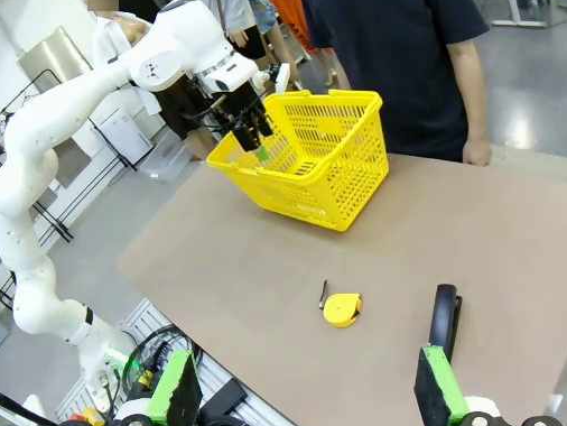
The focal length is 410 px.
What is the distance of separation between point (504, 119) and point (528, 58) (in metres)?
0.775

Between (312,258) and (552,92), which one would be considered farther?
(552,92)

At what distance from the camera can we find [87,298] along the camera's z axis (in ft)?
10.084

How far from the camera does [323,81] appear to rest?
3415 millimetres

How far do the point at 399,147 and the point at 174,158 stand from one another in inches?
121.28

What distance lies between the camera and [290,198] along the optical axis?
2.630ft

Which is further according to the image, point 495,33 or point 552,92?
point 495,33

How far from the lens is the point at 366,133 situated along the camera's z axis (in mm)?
747

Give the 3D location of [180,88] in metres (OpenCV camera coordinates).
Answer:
(-0.647, -0.786, 2.419)

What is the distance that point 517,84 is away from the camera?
229.9 centimetres

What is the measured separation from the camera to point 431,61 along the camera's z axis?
90.7 centimetres

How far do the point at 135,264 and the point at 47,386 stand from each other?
2.293m

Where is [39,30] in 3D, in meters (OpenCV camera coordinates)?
(-2.741, -2.052, 3.653)

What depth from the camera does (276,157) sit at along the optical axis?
1.013 metres

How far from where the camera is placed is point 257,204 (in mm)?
1030

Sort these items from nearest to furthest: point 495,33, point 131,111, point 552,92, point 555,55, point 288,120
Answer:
1. point 288,120
2. point 552,92
3. point 555,55
4. point 495,33
5. point 131,111

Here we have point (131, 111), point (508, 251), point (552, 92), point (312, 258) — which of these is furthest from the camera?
point (131, 111)

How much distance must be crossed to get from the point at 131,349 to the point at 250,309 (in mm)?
506

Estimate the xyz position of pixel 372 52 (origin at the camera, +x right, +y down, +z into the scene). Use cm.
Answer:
(21.8, -40.3, 94.2)

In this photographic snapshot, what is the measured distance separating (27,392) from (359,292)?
3.226 meters

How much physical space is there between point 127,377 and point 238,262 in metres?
0.476

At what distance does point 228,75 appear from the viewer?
0.667 m

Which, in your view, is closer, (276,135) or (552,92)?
(276,135)
